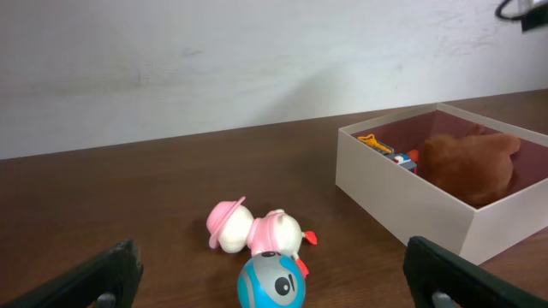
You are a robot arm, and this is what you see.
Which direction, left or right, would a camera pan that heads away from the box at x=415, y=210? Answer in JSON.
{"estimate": "left"}
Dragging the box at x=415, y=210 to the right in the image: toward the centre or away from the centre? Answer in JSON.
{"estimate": "away from the centre"}
